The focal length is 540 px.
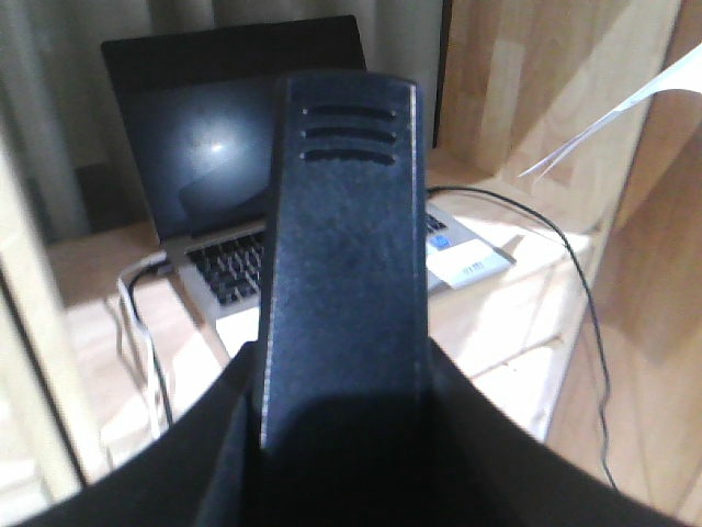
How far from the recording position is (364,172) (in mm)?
106

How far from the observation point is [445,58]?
31.76 inches

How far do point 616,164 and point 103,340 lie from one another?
565 mm

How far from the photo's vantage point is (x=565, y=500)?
6.8 cm

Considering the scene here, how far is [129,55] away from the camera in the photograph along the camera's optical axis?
23.01 inches

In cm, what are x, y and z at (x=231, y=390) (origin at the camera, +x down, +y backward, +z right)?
(2.7, -9.6, -1.8)

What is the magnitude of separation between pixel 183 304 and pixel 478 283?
29.8 cm

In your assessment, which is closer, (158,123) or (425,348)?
(425,348)

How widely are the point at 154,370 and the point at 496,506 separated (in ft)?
1.350

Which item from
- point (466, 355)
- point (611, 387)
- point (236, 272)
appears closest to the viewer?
point (236, 272)

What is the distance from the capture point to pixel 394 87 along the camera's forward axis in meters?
0.110

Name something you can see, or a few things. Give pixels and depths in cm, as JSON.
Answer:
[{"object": "black stapler", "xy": [342, 243], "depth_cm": 10.2}]

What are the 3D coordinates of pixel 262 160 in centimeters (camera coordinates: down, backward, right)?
(-9.4, -64.9, -8.9)

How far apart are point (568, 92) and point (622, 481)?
1.938 ft

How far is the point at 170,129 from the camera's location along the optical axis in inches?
23.70

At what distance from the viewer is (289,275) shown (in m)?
0.100

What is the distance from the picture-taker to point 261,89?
0.646 meters

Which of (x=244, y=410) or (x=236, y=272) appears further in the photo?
(x=236, y=272)
